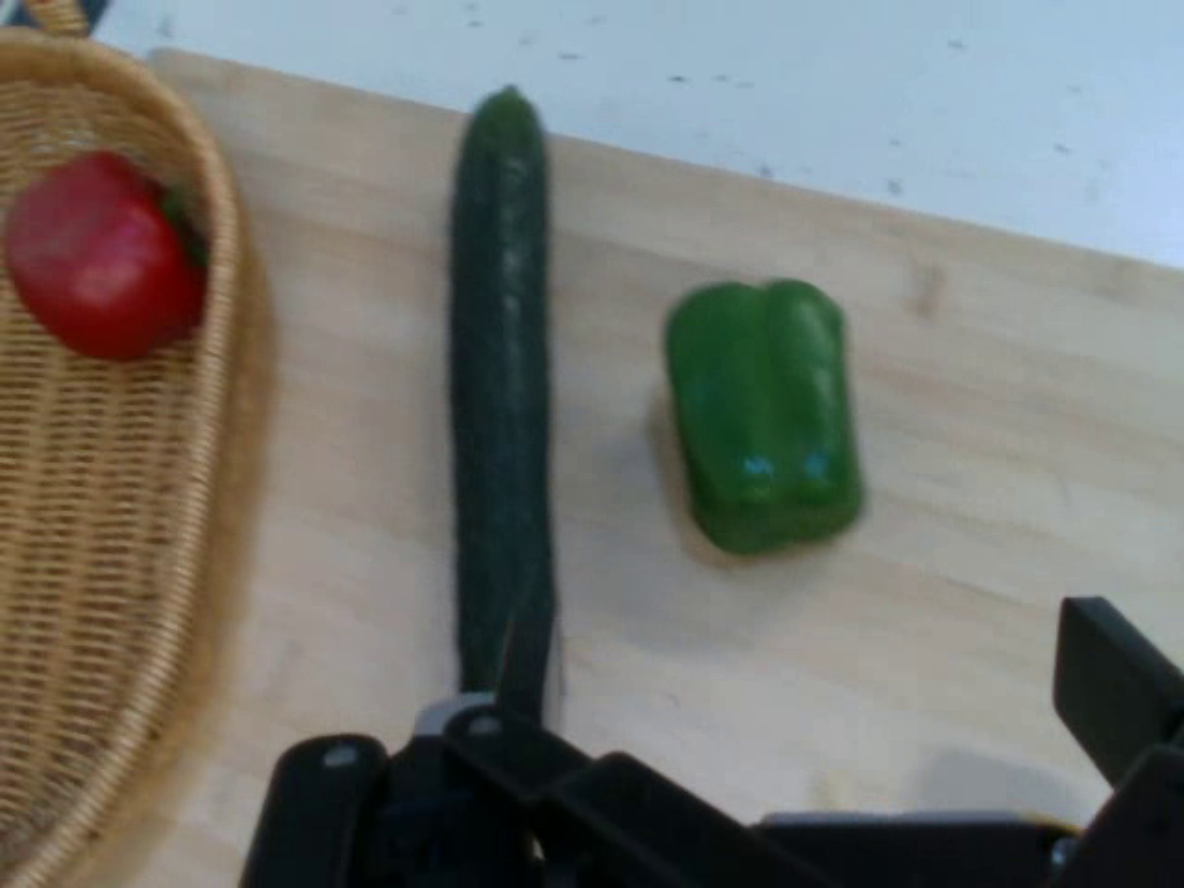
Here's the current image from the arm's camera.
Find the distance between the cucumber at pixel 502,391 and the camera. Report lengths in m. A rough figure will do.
approximately 0.40 m
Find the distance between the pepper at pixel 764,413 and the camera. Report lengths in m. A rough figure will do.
approximately 0.35 m
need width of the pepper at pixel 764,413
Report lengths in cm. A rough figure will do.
approximately 6 cm
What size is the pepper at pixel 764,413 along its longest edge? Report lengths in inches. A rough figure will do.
approximately 3 in
